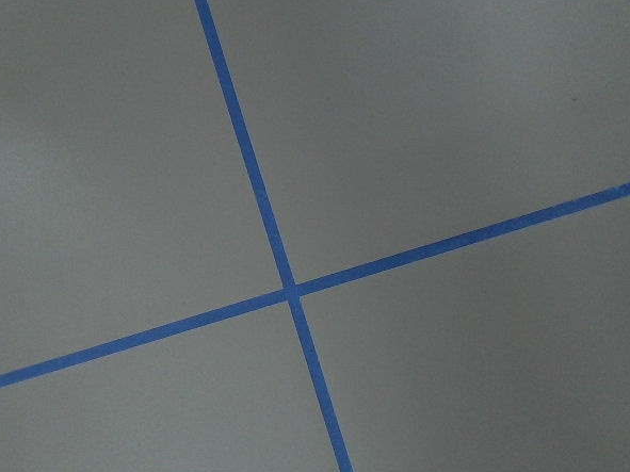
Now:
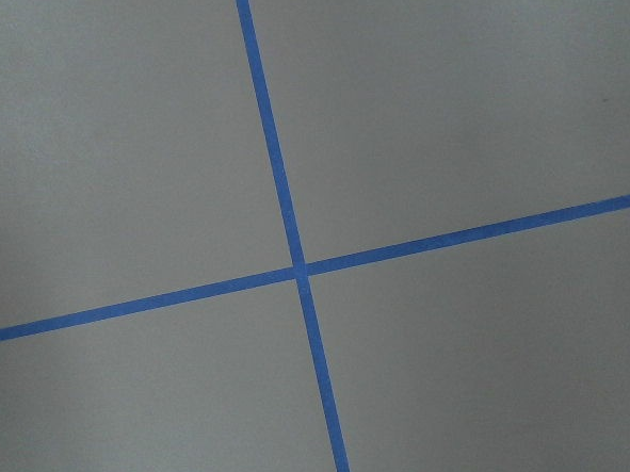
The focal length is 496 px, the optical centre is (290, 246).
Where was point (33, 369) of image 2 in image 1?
[38, 411]
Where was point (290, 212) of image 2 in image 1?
[276, 236]
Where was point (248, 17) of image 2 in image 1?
[218, 48]
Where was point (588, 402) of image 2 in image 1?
[583, 396]
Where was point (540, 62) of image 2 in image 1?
[508, 68]
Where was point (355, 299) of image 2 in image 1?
[347, 316]
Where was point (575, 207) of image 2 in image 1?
[553, 207]
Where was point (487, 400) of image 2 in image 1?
[484, 402]
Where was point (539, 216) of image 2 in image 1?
[520, 219]
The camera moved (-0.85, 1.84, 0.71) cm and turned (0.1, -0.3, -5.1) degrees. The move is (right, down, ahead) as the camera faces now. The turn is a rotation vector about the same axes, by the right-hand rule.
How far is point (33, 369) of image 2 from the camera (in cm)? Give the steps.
Same point in image 1: (38, 411)
Lens distortion: small
With the camera's turn undone = (38, 411) rotated by (-0.1, 0.3, 5.1) degrees = (27, 389)
Shift in y = 389 - 369 = 20 px
Pixels from centre = 389 - 246 = 143 px
Depth = (focal length · move down - pixels from centre · move ahead) / shift = (496 · 1.84 - 143 · 0.71) / 20 = (912.64 - 101.53) / 20 = 811.11 / 20 = 40.6 cm
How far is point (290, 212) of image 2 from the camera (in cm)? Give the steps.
Same point in image 1: (276, 236)
Lens distortion: small
With the camera's turn undone = (276, 236) rotated by (-0.1, 0.3, 5.1) degrees = (280, 236)
Shift in y = 236 - 212 = 24 px
Pixels from centre = 236 - 246 = -10 px
Depth = (focal length · move down - pixels from centre · move ahead) / shift = (496 · 1.84 - (-10) · 0.71) / 24 = (912.64 - (-7.1)) / 24 = 919.74 / 24 = 38.3 cm
